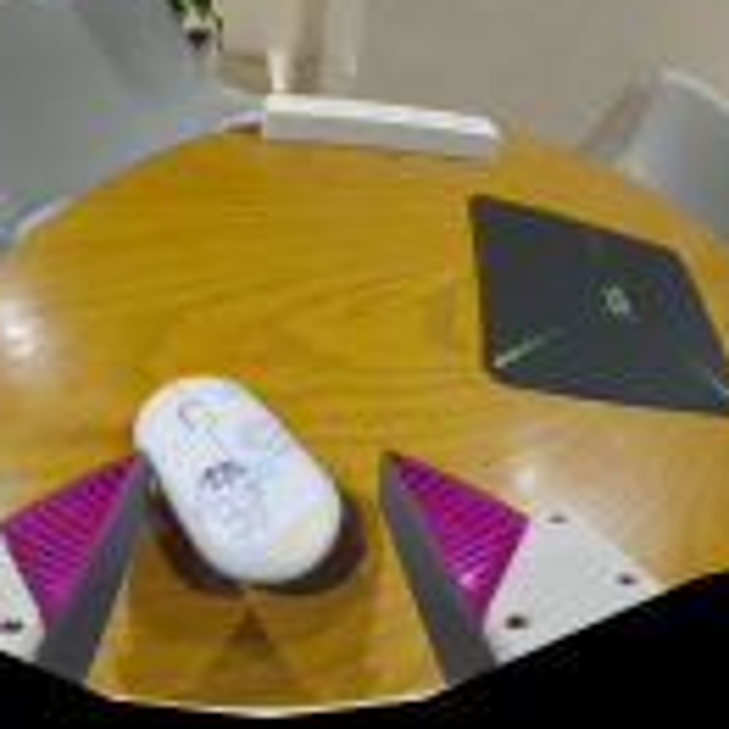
Of the two, the point at (464, 436) and the point at (208, 397), which one is farther back? -> point at (464, 436)
Compare the point at (481, 403) with the point at (63, 559): which one is closer to the camera? -> point at (63, 559)
Work out how far the point at (208, 397) is from the point at (481, 403). Report lengths in cm. Leave out the unit. -> 14.4
Would you say the point at (136, 375) is behind the point at (614, 370), depth-wise, from the camera's view? True or false? -> False.
